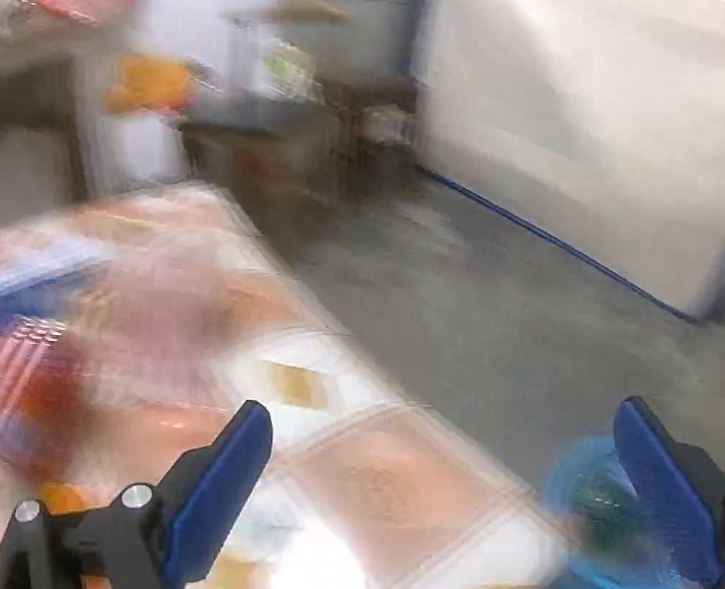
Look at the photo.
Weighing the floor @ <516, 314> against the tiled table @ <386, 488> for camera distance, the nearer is the tiled table.
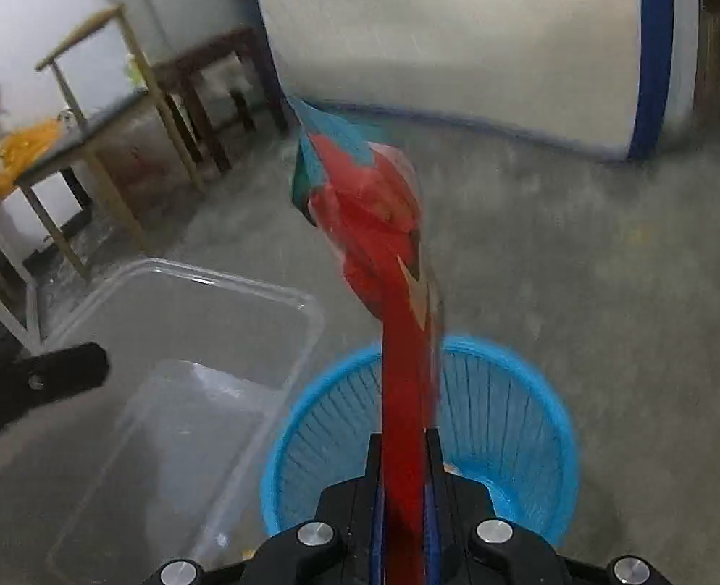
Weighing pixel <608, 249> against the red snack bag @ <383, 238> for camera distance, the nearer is the red snack bag @ <383, 238>.
